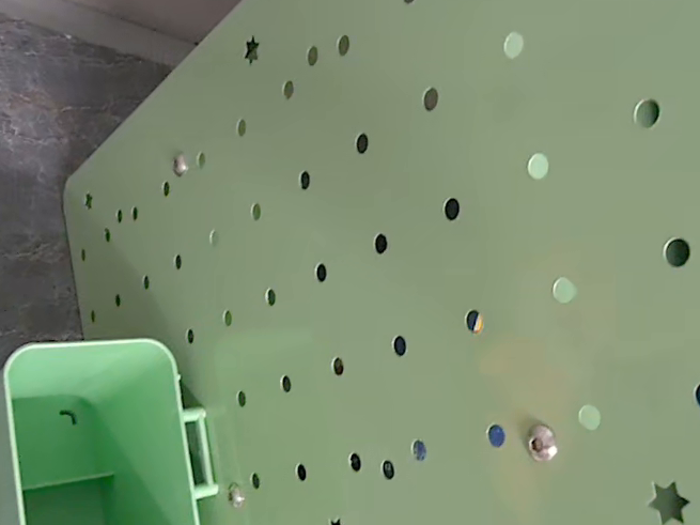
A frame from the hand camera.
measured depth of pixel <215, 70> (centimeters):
29.4
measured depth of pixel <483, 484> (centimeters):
19.1
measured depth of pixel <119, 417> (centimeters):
33.8
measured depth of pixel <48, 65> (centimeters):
42.6
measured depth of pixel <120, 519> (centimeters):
34.1
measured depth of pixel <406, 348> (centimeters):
21.5
